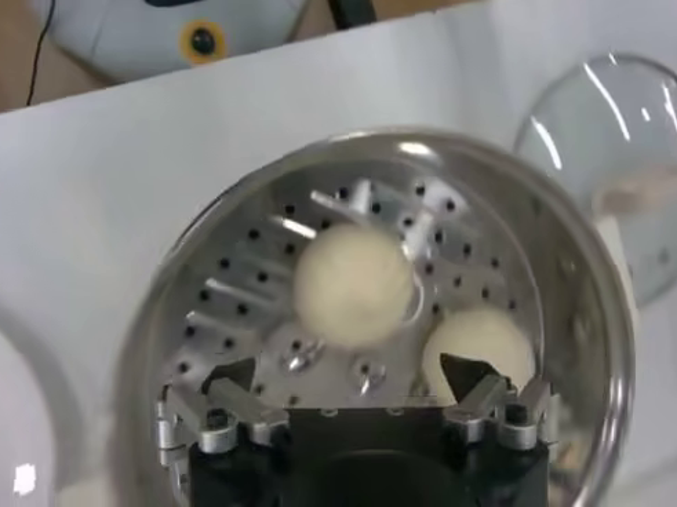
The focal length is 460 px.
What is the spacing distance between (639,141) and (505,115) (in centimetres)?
18.2

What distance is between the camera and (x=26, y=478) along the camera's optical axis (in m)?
0.38

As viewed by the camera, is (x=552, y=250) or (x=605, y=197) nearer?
(x=552, y=250)

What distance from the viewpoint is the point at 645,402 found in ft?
1.87

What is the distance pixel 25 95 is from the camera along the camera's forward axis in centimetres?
106.4

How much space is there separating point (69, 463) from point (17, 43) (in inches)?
42.34

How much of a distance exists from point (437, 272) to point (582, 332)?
10.4 centimetres

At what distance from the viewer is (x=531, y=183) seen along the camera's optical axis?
0.26m

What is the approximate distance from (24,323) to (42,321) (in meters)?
0.01

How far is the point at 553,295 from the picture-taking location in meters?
0.32

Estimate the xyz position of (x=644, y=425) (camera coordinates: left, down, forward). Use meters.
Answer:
(-0.389, 0.218, 0.574)

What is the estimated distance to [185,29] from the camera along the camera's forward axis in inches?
33.79

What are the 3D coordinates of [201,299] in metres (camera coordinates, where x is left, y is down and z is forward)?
(0.083, 0.028, 0.274)

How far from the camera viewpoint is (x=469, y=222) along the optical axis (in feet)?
1.05

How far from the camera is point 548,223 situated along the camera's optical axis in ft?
0.93

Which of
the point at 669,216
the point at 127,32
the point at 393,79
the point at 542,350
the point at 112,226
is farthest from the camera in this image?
the point at 127,32

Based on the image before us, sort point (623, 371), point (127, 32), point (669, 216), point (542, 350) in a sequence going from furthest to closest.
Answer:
point (127, 32) → point (669, 216) → point (542, 350) → point (623, 371)

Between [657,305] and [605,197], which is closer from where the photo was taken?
[605,197]

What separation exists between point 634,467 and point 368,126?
1.795 ft

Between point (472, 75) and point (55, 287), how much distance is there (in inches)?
17.61

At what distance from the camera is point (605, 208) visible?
50.6 centimetres

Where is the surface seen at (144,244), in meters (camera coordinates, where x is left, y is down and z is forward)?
(0.173, -0.008, 0.400)

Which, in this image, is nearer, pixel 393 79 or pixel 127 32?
pixel 393 79
